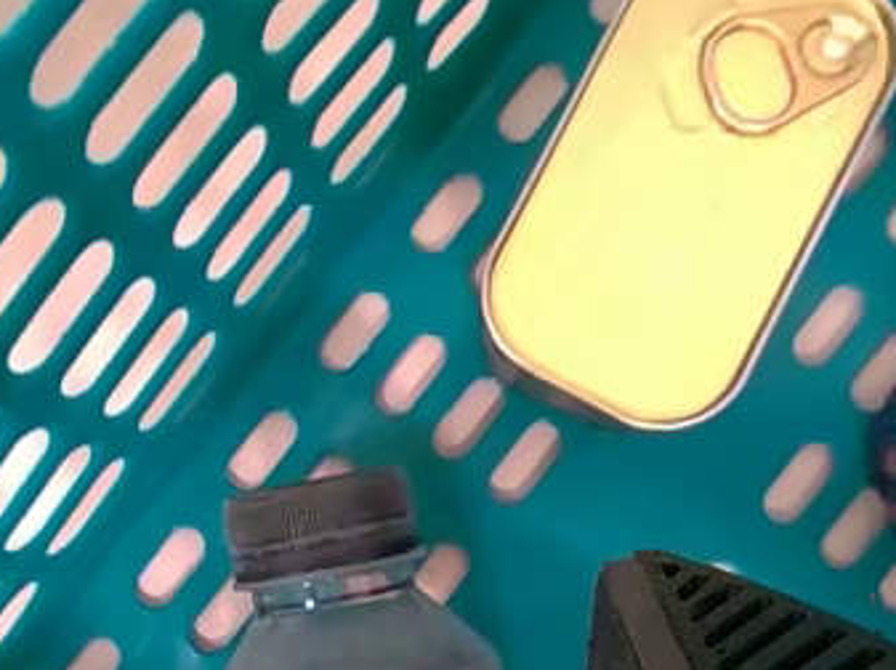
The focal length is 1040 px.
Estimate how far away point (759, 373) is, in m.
0.255
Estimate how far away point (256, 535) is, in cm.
20.5
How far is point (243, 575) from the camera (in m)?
0.209
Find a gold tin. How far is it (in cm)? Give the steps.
Position in the image: (745, 70)
Opposite edges: (571, 112), (813, 240)
Apparent span = √((813 - 571)² + (240 - 112)²) = 274 px
Real span ≈ 5.5 cm
Distance from the camera = focal length · real span / apparent span = 1040 · 5.5 / 274 = 20.9 cm
